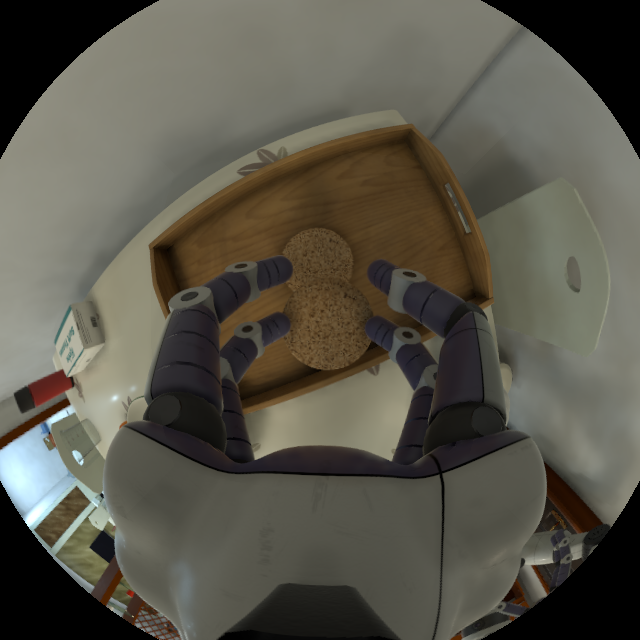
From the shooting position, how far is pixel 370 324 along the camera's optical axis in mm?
205

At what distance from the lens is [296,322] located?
227mm

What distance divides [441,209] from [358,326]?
23.8 cm

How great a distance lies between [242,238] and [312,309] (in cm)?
16.2

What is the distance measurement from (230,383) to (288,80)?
558 mm

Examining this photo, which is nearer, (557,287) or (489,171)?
(557,287)

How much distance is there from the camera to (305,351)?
23.2 cm

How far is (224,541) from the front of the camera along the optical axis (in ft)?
0.065

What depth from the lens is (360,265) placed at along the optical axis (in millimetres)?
289

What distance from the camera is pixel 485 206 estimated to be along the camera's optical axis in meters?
0.600

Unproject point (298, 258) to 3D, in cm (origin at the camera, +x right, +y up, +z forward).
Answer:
(-2.9, 8.3, 28.3)

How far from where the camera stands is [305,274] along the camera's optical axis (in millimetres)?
287

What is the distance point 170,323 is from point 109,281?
0.457m

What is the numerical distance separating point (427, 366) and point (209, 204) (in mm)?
322

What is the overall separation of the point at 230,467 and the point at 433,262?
0.334 metres

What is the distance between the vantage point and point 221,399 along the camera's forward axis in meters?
0.071

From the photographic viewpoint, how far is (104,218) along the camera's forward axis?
0.327 meters

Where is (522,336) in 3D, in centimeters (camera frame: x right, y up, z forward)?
(90.4, -7.4, 66.0)

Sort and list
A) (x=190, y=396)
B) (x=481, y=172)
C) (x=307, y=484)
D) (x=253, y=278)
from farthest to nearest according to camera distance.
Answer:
(x=481, y=172)
(x=253, y=278)
(x=190, y=396)
(x=307, y=484)

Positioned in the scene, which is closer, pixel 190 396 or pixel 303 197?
pixel 190 396

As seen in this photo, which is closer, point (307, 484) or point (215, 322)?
point (307, 484)

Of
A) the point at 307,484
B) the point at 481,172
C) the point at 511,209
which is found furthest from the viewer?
the point at 481,172

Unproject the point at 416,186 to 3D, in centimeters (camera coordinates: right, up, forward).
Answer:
(14.9, 20.6, 26.5)
